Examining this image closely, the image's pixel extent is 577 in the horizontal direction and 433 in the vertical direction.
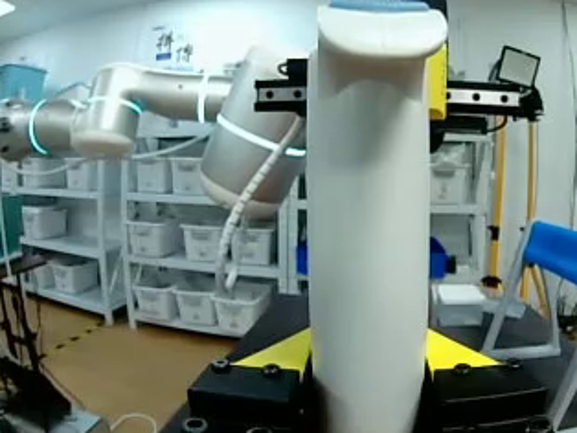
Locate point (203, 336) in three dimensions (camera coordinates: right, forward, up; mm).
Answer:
(-610, 2543, -818)

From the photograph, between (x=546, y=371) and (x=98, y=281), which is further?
(x=98, y=281)

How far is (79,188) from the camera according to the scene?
2598mm

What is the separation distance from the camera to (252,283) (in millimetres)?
2624

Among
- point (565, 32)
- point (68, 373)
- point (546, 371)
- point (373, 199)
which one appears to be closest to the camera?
point (373, 199)

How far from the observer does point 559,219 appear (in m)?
2.317

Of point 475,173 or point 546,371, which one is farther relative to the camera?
point 475,173

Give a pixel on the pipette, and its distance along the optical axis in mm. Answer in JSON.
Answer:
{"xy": [366, 221], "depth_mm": 100}

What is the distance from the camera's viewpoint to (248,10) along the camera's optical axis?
9.038ft

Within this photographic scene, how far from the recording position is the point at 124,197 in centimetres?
251.7

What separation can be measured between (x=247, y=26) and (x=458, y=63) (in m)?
1.636

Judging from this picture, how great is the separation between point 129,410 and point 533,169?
102.41 inches

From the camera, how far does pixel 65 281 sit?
283.1 centimetres

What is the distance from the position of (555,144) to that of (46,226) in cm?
413.5

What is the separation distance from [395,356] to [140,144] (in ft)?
10.104

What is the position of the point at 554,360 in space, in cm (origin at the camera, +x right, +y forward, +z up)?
(47.2, 55.8, -28.2)

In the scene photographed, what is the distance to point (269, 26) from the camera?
2726mm

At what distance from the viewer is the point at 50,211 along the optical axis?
2.937 metres
